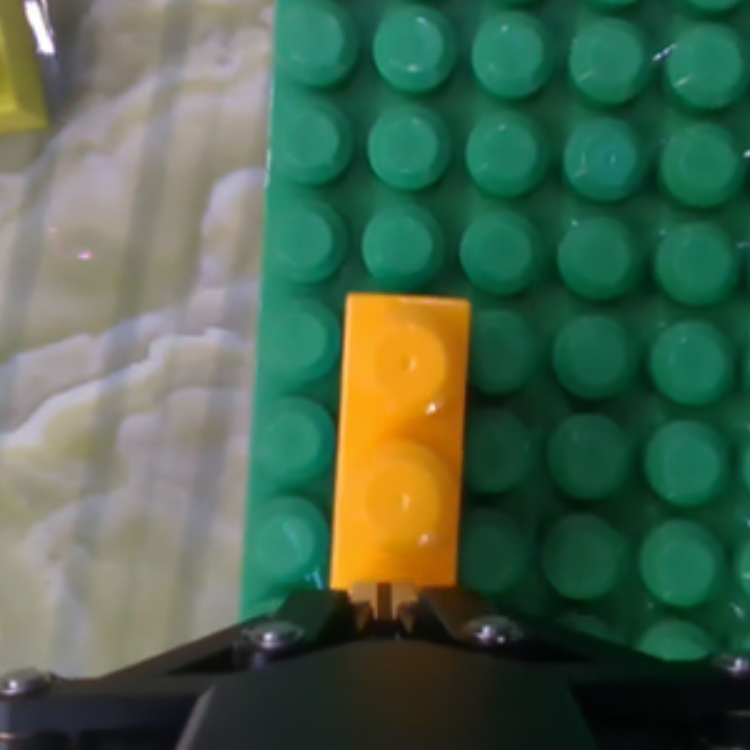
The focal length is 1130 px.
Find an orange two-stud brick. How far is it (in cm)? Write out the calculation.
Position in the image: (406, 333)
Opposite edges: (338, 440), (463, 447)
Apparent span = √((463 - 338)² + (447 - 440)²) = 125 px
Physical span ≈ 3.1 cm
Distance = focal length × physical span / apparent span = 1130 × 3.1 / 125 = 28.0 cm
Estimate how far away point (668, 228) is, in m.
0.365
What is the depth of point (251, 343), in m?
0.417
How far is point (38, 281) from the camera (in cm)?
41.6
